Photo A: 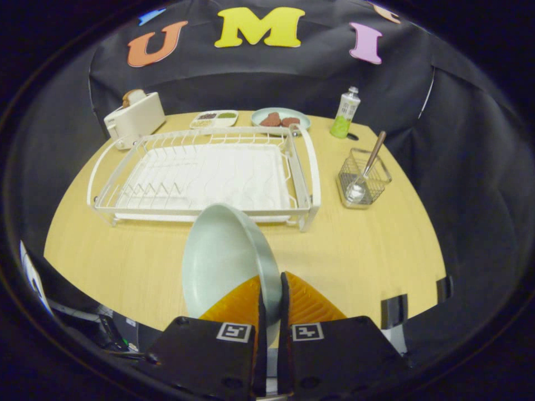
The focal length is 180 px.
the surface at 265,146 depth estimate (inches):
17
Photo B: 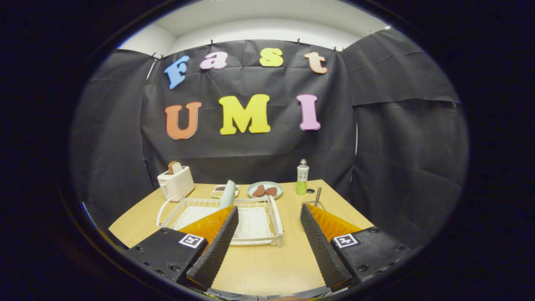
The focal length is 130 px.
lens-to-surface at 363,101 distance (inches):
29
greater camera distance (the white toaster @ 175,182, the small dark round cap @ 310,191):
small dark round cap
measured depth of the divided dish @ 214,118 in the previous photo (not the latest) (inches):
21
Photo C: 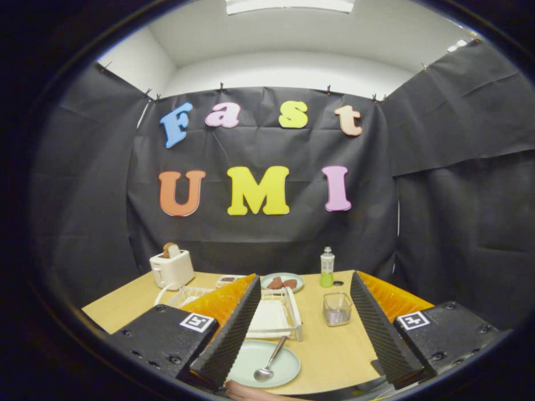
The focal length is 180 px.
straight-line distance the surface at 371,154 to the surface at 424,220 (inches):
22
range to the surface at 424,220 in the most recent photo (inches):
26
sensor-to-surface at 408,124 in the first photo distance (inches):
25
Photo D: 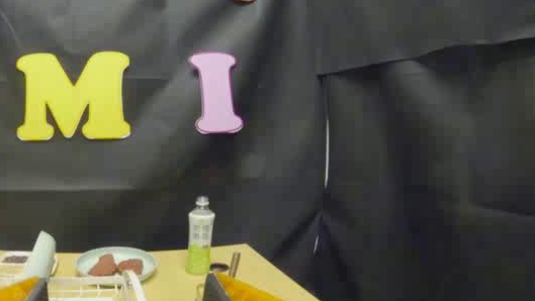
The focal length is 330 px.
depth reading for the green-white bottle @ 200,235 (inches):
27
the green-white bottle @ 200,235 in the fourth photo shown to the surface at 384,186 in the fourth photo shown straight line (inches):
23
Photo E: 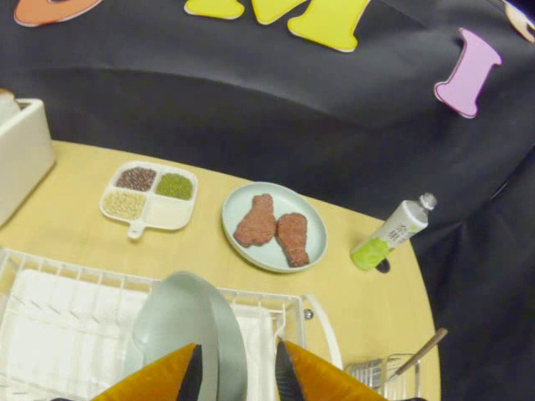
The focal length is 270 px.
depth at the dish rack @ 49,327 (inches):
8
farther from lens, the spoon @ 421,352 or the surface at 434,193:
surface at 434,193
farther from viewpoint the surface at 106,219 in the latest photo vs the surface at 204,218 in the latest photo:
surface at 204,218 in the latest photo
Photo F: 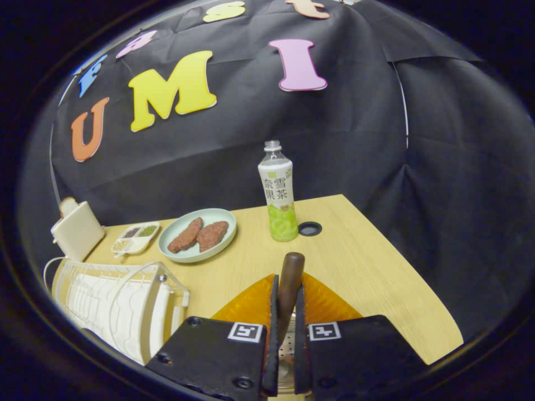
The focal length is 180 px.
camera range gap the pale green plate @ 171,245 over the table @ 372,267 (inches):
5
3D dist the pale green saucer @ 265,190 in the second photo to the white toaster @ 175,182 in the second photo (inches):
19
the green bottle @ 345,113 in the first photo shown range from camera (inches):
17
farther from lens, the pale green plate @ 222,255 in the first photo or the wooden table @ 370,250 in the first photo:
wooden table
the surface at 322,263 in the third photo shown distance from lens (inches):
27
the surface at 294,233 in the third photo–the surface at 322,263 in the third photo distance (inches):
12
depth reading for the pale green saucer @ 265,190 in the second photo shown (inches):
28
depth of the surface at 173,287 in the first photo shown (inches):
8
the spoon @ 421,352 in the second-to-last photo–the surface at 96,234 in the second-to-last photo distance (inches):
18
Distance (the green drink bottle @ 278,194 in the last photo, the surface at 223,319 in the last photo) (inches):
9
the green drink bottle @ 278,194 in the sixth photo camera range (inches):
11
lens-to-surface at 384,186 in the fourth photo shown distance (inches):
37
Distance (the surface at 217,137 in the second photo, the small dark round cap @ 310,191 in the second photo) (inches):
26
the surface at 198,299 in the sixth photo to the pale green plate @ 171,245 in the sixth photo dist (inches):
7
